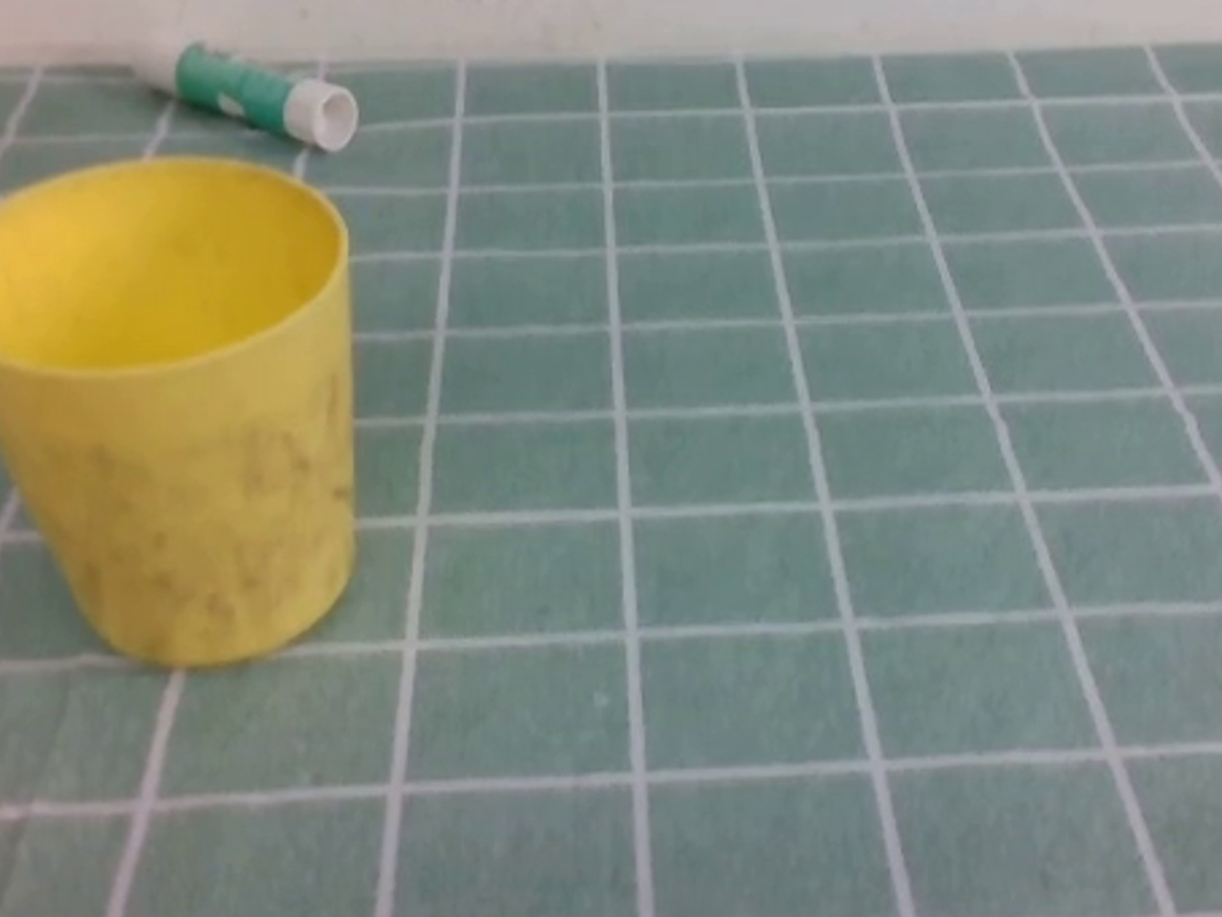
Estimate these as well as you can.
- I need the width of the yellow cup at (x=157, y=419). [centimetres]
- Looks like 7.1 cm.
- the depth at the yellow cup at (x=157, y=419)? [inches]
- 11.8 in from the camera.
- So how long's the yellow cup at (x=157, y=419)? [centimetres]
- It measures roughly 10.8 cm.
